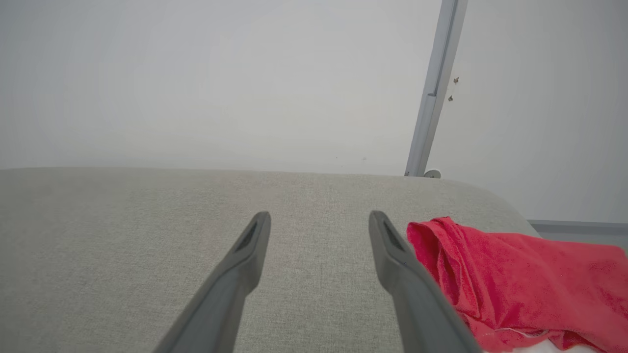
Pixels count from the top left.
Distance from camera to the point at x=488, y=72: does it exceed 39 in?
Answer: no
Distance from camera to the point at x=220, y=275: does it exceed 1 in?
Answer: yes
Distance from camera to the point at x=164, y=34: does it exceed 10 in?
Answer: yes
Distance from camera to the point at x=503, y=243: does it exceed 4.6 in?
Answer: yes
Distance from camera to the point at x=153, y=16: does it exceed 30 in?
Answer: no
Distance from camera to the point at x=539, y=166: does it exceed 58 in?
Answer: no
